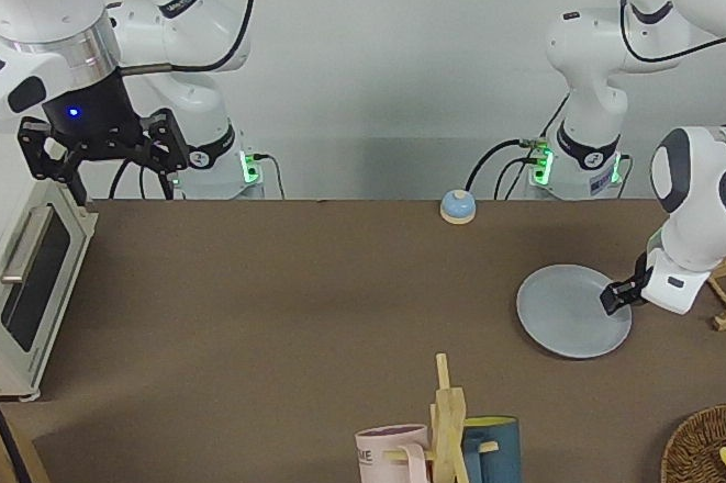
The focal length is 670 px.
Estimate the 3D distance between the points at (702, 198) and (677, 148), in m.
0.08
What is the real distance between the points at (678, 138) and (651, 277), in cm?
18.1
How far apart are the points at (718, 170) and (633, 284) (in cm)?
24.6
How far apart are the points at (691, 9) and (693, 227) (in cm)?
27.2
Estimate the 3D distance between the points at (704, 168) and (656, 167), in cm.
8.1
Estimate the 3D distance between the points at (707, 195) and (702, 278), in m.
0.14
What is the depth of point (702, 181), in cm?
81.8
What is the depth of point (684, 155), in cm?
84.4
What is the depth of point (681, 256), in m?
0.88
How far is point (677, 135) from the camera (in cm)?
85.9
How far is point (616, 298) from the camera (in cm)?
100.5
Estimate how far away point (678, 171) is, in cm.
84.5
